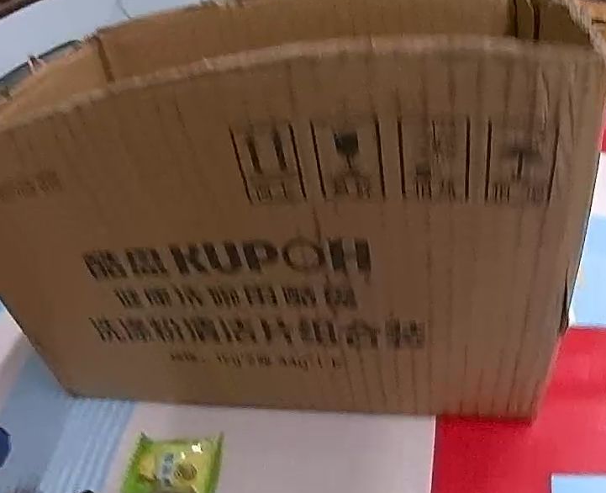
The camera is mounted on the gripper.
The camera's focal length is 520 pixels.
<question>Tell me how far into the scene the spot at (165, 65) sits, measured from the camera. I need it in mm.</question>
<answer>278 millimeters</answer>
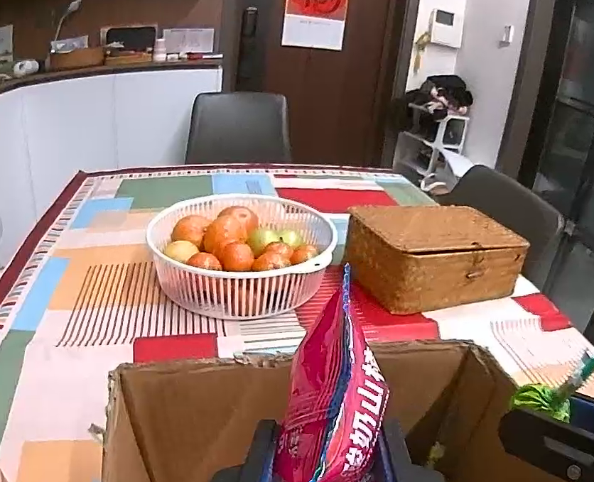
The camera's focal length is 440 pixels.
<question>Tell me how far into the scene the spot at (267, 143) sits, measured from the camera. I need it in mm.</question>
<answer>1670 millimeters</answer>
